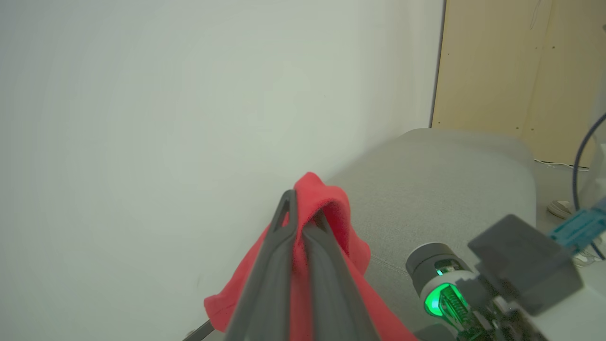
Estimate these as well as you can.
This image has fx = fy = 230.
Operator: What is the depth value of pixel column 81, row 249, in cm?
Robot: Somewhere near 39.5 centimeters.
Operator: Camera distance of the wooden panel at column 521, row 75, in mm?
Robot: 1477 millimeters or so.
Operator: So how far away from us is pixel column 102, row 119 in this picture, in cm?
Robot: Somewhere near 38.3 centimeters.
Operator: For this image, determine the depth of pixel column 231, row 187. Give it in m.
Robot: Estimated at 0.605 meters.
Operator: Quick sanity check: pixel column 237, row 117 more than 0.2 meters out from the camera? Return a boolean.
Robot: True
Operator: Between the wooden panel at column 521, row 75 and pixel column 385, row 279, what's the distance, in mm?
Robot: Looks like 1845 millimeters.
